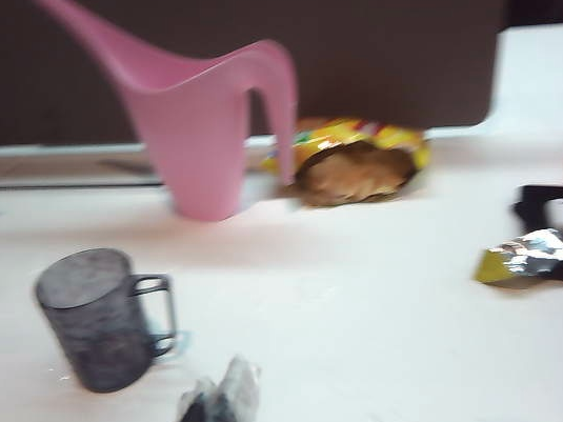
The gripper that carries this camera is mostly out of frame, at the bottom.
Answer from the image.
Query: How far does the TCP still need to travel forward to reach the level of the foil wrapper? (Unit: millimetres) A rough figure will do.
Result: 305
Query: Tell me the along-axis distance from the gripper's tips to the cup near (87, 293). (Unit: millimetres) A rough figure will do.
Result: 225
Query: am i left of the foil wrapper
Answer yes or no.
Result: Yes.
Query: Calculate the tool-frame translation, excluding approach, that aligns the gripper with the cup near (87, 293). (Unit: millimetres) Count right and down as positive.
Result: (-128, 165)
